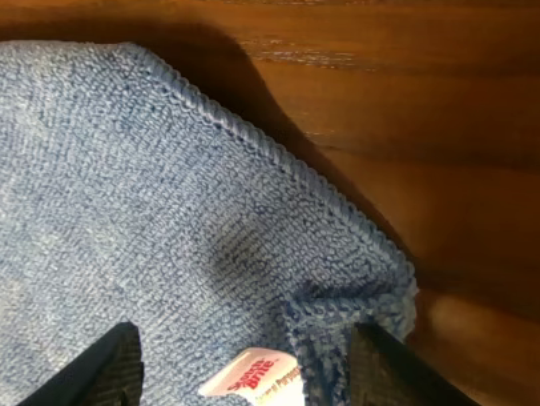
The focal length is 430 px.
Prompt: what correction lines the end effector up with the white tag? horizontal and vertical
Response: 5 millimeters right / 12 millimeters down.

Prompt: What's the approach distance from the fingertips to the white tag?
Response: 5 millimeters.

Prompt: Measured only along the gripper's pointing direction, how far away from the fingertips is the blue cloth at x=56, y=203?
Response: 40 millimeters.

